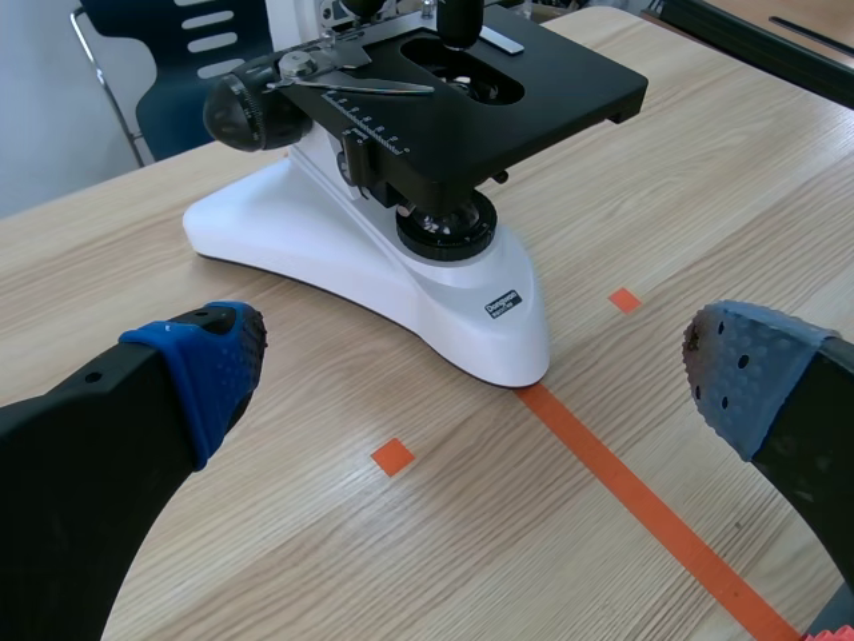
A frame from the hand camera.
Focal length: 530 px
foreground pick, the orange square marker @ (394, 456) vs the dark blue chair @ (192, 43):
orange square marker
